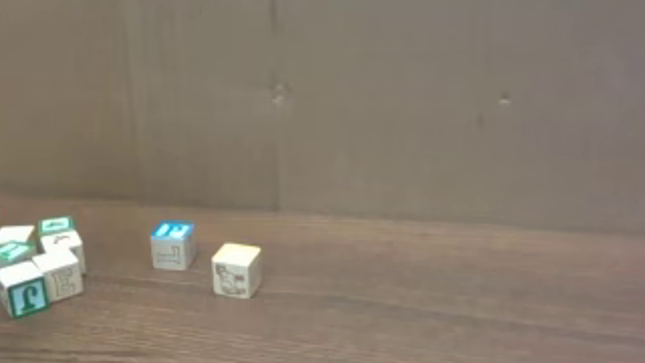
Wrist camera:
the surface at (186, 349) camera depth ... 0.427 metres
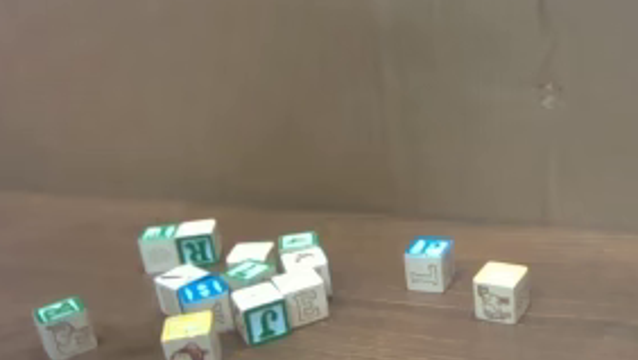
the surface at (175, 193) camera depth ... 0.849 metres
